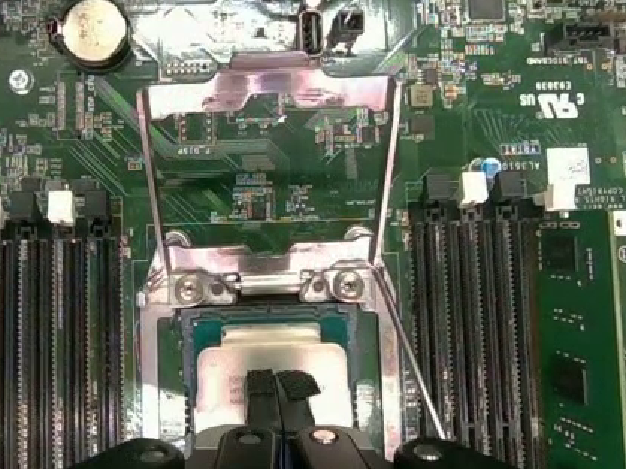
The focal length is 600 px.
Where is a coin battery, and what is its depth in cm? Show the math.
Position in the image: (93, 35)
Edges: (71, 5), (117, 67)
Size in pixels = √((117 - 71)² + (67 - 5)²) = 77 px
True size ≈ 2.4 cm
Distance = focal length · true size / size in pixels = 600 · 2.4 / 77 = 18.7 cm
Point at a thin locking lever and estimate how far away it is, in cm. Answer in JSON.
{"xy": [425, 393], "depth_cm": 17.3}
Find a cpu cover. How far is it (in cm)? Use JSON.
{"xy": [265, 88], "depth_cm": 17.8}
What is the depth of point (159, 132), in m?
0.176
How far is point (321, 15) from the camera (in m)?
0.185
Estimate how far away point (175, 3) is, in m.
0.186
